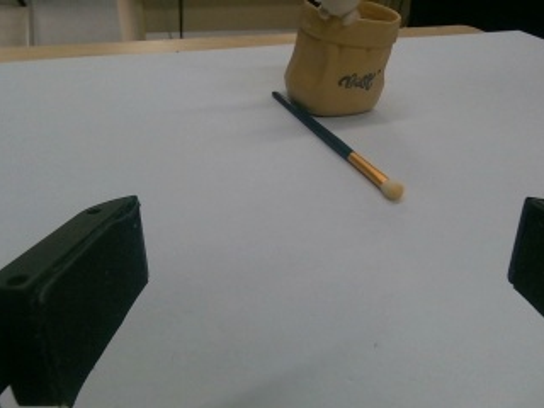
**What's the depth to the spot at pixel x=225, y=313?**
About 16 centimetres

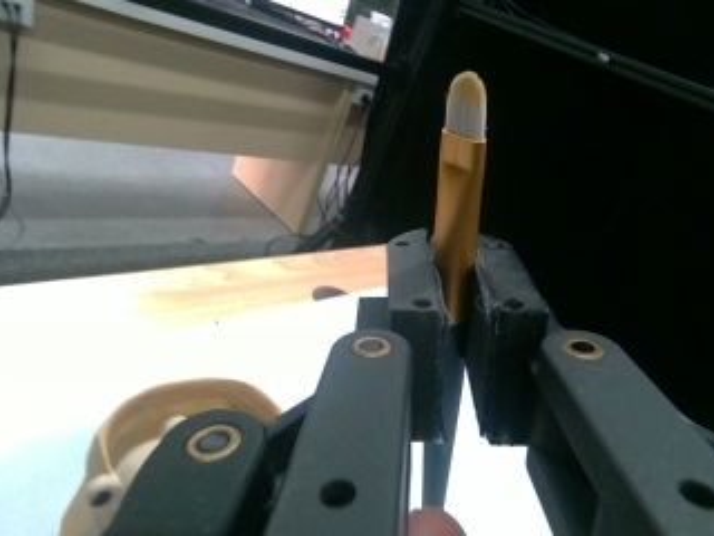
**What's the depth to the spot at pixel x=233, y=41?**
About 145 centimetres

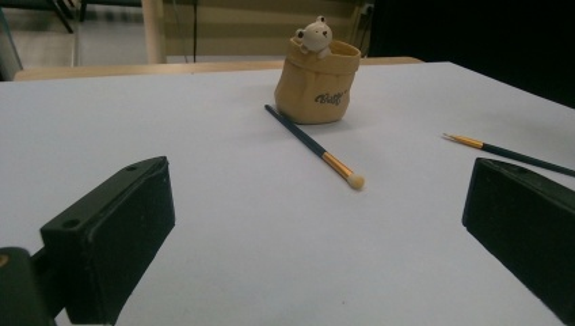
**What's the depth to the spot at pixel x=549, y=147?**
About 38 centimetres

